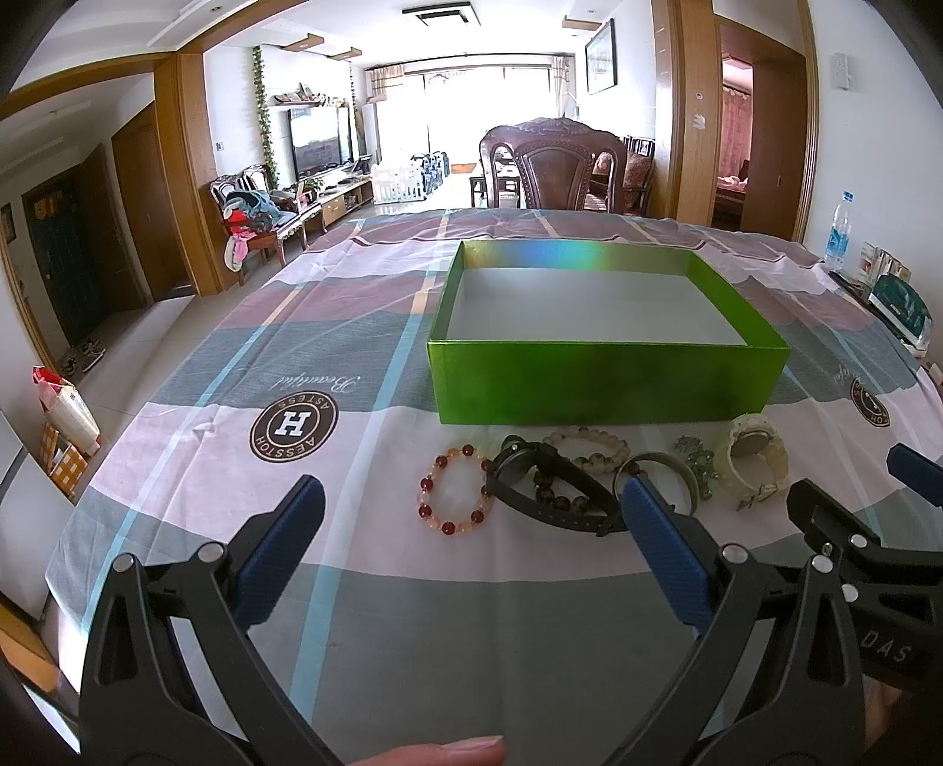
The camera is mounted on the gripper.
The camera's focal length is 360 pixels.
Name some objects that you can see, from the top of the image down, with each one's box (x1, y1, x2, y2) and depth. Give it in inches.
1. flat screen television: [289, 106, 352, 179]; 144.1 in
2. brown wooden chair: [480, 118, 627, 213]; 36.5 in
3. brown wooden chair: [585, 137, 655, 217]; 87.6 in
4. brown wooden chair: [209, 175, 286, 285]; 88.3 in
5. green box: [427, 240, 790, 425]; 9.1 in
6. beige wristwatch: [714, 414, 789, 510]; 7.8 in
7. black wristwatch: [486, 435, 627, 537]; 8.3 in
8. red beaded bracelet: [417, 444, 493, 536]; 8.0 in
9. dark bangle bracelet: [612, 451, 699, 515]; 8.6 in

